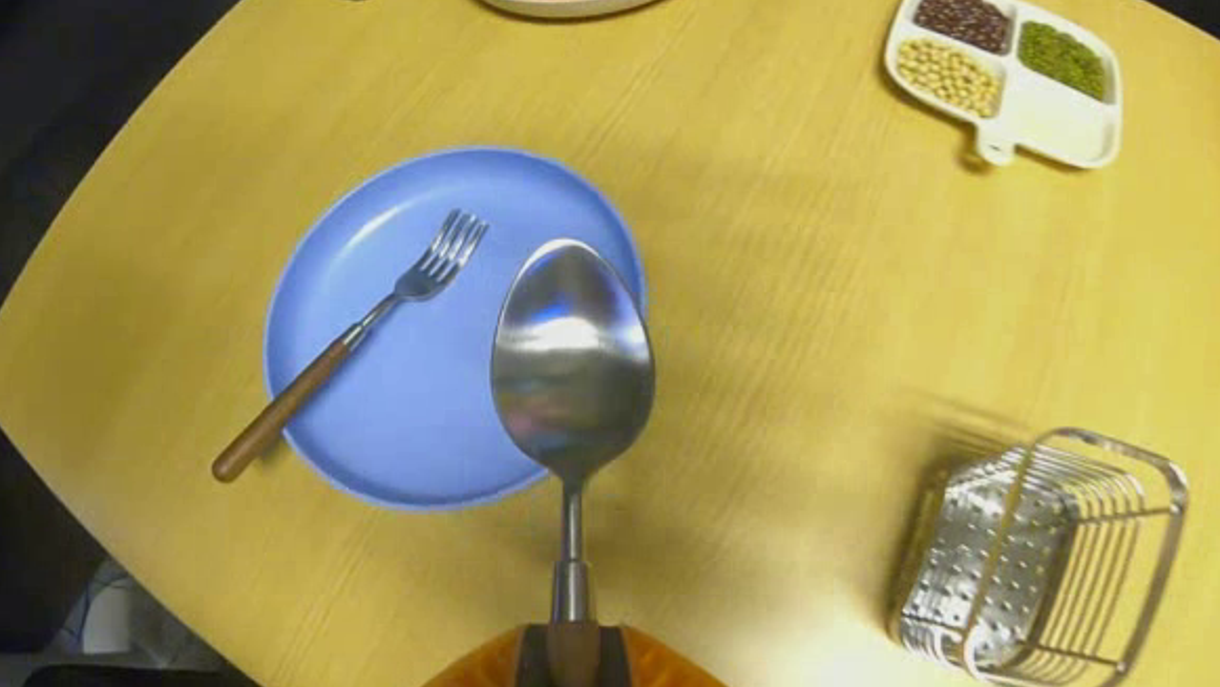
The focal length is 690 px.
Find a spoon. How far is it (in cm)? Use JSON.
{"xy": [570, 345], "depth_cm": 16.1}
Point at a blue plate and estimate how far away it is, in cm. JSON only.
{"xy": [402, 440], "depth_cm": 32.6}
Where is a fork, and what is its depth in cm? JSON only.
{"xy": [456, 234], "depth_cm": 35.9}
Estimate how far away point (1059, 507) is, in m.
0.257
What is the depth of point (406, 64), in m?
0.434
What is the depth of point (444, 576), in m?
0.309
